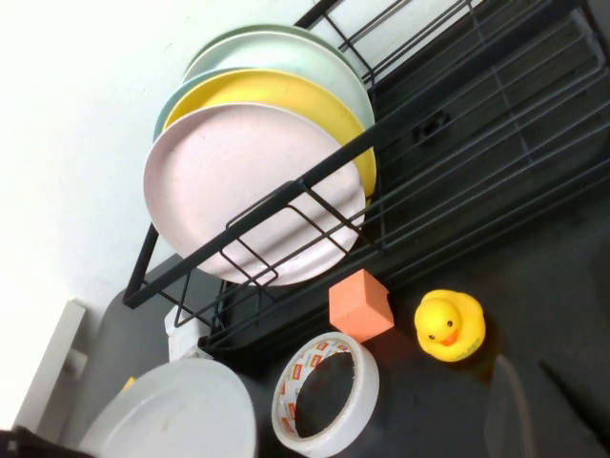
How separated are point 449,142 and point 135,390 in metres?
0.38

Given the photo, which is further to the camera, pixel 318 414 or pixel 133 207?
pixel 133 207

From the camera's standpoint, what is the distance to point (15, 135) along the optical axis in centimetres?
74.6

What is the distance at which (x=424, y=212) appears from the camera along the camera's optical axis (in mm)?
490

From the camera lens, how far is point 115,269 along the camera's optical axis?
35.84 inches

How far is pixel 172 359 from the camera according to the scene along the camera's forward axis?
616mm

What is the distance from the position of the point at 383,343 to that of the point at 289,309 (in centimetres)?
10.9

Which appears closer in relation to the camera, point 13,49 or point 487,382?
point 487,382

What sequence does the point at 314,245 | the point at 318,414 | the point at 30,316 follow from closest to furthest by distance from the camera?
1. the point at 318,414
2. the point at 314,245
3. the point at 30,316

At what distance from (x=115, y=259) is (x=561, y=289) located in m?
0.69

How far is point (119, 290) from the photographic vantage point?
0.94 meters

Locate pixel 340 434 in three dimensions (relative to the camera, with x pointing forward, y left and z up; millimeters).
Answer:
(401, -26, -133)

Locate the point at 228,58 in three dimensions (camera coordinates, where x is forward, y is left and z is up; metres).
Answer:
(0.495, 0.063, 0.156)

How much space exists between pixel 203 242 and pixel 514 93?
0.30 meters

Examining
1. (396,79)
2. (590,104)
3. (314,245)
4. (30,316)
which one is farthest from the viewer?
(30,316)

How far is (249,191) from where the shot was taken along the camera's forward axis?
50.2 centimetres

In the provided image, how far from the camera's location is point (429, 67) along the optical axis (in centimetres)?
62.5

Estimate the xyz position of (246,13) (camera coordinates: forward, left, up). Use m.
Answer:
(0.640, 0.062, 0.250)

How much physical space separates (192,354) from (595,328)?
0.39 meters

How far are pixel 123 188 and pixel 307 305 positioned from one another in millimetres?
411

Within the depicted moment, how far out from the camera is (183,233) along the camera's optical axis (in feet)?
1.73

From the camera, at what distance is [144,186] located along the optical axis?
0.49 m
